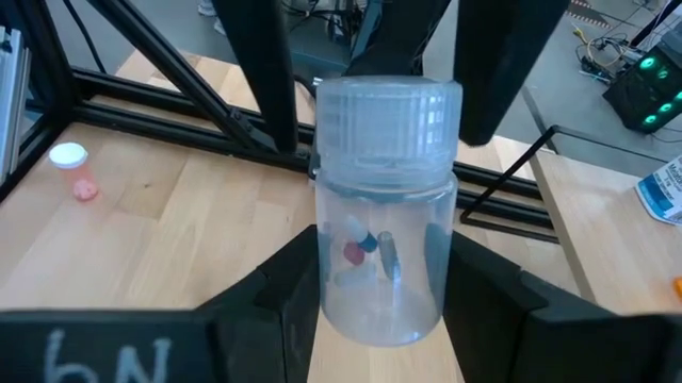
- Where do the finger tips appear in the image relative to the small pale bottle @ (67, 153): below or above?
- Below
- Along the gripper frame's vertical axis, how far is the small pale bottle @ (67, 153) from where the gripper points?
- Down: 25 millimeters
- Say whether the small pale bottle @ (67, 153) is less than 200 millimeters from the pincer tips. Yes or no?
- No
